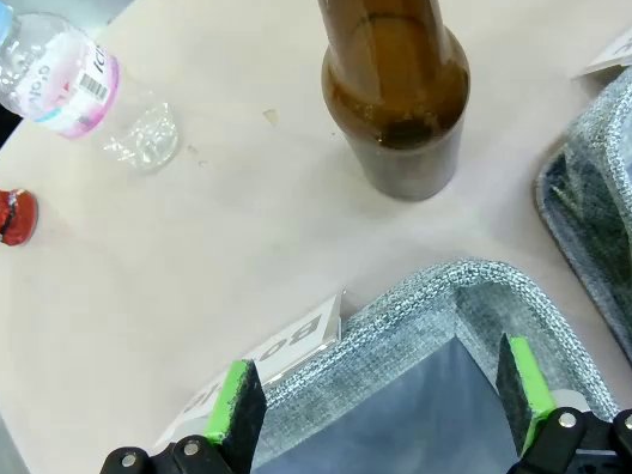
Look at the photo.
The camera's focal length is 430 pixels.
Of the two, pixel [98, 202] and pixel [602, 443], which is closest to the camera?

pixel [602, 443]

Depth of pixel [36, 138] from the viewer, in centimetres? Roughly is fine. Spell it out.

thirty-three centimetres

Camera distance of pixel [285, 297], in centimetres? Roughly is fine. Spell it out.

twenty-six centimetres

Given 18 centimetres, is pixel [85, 378] nearer the camera than that? Answer yes or no.

no

How far back from the lens is pixel [87, 336], in centimetres? Roughly is fine. Spell it out.

twenty-nine centimetres

Need depth of pixel [214, 4] from the camera. In centimetres, please. Roughly is fine. Spell it out.

twenty-nine centimetres

